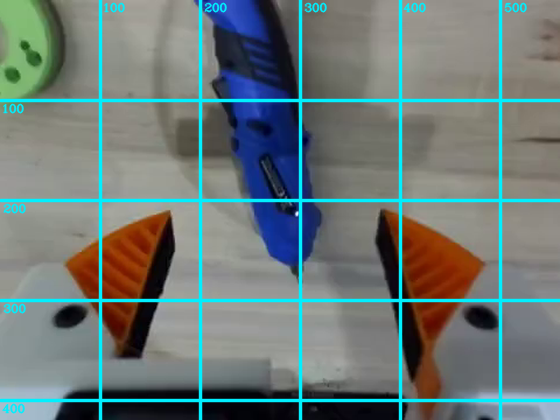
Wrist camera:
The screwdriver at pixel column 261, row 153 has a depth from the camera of 29 cm.
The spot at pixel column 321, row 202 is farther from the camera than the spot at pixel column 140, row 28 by 7 cm.
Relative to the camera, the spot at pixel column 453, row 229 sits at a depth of 37 cm.
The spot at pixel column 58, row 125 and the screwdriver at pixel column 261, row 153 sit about 15 cm from each other.
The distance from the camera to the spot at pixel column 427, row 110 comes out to 33 cm.
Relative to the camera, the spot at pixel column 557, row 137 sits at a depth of 34 cm.
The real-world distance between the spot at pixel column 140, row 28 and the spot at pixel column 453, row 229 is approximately 29 cm.
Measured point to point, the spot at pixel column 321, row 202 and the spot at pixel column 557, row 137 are 19 cm apart.
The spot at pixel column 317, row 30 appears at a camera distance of 30 cm.
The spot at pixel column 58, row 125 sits 31 cm from the camera.
